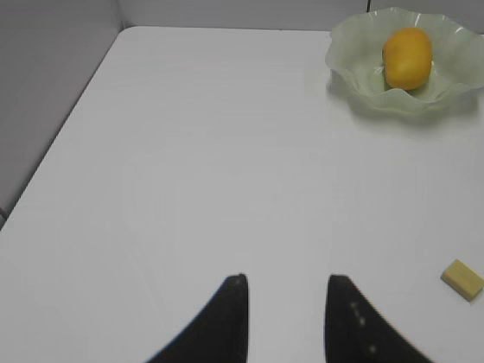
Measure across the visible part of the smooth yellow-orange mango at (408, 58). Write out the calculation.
Actual size ≈ 6.0 cm
Edge pixels: (384, 58), (431, 58)
Size in the image = 431 − 384 = 47 px
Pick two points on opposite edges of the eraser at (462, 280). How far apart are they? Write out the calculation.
Actual size ≈ 2.4 cm
Edge pixels: (455, 290), (471, 270)
Size in the image = √((471 − 455)² + (290 − 270)²) = 26 px
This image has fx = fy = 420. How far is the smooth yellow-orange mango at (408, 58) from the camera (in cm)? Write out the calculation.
Depth = focal length × actual size ÷ size in the image = 420 × 6.0 ÷ 47 = 53.6 cm
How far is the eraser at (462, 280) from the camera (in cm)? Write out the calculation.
Depth = focal length × actual size ÷ size in the image = 420 × 2.4 ÷ 26 = 38.8 cm
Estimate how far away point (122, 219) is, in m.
0.44
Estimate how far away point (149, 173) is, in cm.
48.5
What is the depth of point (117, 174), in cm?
48.4
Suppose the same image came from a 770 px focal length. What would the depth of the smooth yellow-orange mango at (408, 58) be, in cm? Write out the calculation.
Depth = focal length × actual size ÷ size in the image = 770 × 6.0 ÷ 47 = 98.3 cm
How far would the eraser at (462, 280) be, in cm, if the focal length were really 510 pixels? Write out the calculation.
Depth = focal length × actual size ÷ size in the image = 510 × 2.4 ÷ 26 = 47.1 cm
